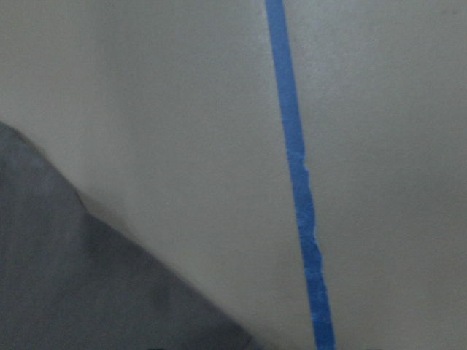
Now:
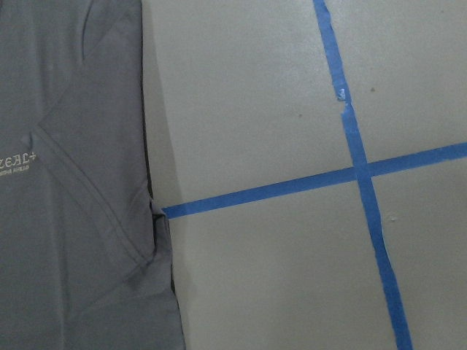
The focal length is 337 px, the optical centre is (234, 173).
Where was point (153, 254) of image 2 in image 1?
out of view
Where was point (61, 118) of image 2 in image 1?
out of view
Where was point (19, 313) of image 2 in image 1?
out of view
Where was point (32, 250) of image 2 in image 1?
out of view
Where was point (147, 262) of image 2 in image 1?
out of view
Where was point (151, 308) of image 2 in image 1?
out of view
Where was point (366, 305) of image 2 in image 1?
out of view
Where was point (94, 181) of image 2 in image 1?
out of view
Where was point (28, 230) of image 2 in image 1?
out of view
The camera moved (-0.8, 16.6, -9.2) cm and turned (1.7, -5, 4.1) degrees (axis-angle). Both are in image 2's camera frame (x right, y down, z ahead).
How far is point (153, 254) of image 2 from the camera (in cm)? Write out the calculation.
Same point in image 1: out of view, so can't triangulate
Depth ≈ 26.8 cm
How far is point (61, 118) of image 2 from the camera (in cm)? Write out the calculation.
Same point in image 1: out of view, so can't triangulate
Depth ≈ 30.5 cm
